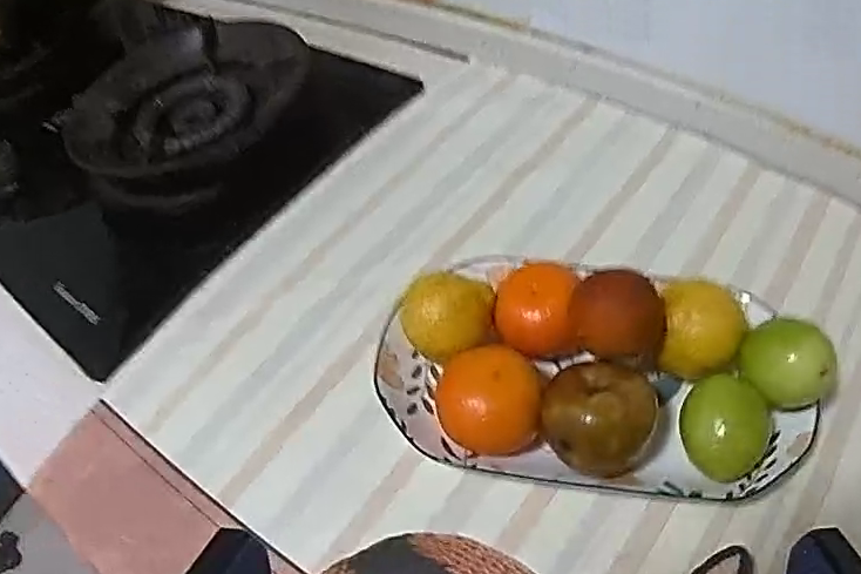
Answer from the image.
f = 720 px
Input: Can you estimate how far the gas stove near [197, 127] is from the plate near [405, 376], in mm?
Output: 355 millimeters.
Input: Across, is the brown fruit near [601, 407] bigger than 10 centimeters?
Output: No.
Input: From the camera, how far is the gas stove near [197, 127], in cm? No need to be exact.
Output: 61 centimeters.
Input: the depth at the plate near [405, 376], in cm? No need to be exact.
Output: 45 centimeters.
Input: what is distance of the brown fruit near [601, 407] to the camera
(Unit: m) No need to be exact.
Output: 0.38 meters.
